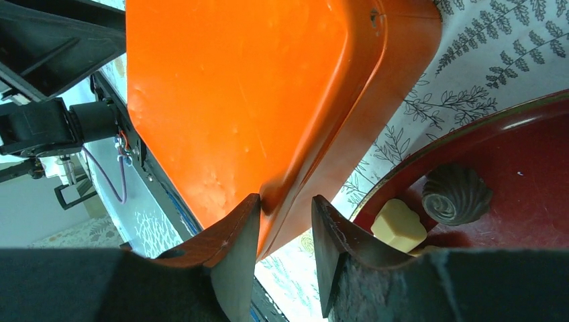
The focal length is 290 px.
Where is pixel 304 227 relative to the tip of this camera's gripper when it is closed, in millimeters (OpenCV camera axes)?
(12, 22, 35)

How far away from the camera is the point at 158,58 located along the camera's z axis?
195mm

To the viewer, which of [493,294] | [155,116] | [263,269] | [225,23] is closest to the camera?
[493,294]

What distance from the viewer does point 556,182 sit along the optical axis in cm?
11.2

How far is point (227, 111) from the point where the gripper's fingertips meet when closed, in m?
0.055

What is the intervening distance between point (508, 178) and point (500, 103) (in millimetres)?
32

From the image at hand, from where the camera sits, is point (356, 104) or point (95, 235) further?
point (95, 235)

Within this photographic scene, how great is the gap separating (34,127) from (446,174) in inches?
19.71

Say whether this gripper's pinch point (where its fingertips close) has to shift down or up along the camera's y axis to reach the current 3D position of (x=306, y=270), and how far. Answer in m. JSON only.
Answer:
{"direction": "down", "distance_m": 0.075}

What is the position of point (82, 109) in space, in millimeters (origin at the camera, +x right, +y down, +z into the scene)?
(-321, -87, 449)

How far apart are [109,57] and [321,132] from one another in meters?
0.208

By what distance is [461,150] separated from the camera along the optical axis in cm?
13.2

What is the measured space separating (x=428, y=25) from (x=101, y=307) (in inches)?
5.38

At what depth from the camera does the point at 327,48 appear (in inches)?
3.71

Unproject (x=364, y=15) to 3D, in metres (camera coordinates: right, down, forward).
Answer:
(0.024, -0.047, 0.090)

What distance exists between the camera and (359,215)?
0.164 meters

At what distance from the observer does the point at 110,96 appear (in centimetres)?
48.7

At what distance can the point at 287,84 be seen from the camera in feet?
0.369

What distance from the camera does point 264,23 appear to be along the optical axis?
112 mm

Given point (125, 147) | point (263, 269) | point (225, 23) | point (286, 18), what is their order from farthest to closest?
1. point (125, 147)
2. point (263, 269)
3. point (225, 23)
4. point (286, 18)

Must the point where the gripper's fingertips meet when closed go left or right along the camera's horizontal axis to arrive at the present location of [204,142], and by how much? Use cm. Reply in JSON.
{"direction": "left", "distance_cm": 5.1}

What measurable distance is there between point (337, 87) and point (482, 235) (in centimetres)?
10.5

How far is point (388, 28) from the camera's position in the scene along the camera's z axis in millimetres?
96

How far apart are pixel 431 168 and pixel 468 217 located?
28 mm

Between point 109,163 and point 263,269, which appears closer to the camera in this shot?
point 263,269

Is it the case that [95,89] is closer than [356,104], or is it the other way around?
[356,104]

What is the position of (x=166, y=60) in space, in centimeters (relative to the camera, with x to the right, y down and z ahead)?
(-7.9, -6.8, 18.8)
